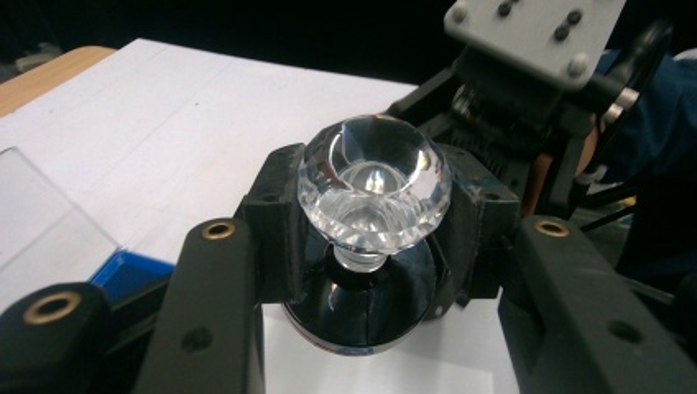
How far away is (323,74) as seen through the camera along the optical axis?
0.467m

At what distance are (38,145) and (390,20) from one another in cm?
60.8

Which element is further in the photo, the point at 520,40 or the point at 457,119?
the point at 457,119

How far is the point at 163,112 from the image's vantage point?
0.384 meters

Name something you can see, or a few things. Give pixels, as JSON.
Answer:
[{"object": "stamp", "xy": [373, 192]}]

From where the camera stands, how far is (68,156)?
32.4cm

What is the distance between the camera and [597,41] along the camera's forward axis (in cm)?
12.2

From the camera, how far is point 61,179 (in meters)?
0.304

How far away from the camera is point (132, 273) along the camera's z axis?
22.8 cm

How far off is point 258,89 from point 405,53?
41.4 centimetres

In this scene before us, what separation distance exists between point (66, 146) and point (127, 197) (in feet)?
0.342

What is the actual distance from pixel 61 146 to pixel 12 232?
0.106m

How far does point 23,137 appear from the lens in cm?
34.0

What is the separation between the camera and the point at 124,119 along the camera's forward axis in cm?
37.2

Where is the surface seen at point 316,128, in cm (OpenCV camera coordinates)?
(-3.5, -7.3, 37.8)

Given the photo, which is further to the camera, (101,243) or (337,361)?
(101,243)

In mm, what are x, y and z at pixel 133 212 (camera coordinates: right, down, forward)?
(-171, 12, 282)

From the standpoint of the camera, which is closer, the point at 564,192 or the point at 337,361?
the point at 564,192
